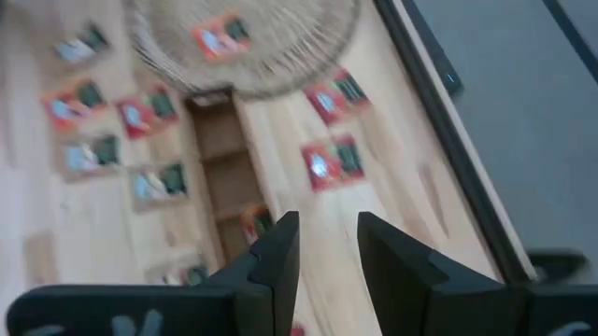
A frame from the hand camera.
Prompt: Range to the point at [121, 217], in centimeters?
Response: Roughly 39.8 centimeters.

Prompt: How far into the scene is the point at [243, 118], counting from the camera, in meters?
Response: 0.388 meters.

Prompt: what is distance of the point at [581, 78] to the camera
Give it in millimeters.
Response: Looks like 1478 millimeters.

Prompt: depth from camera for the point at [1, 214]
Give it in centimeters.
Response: Maybe 39.6 centimeters.

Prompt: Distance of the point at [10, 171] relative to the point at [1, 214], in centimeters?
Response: I'd say 5.8 centimeters.

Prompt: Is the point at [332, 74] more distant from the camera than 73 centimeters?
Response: no

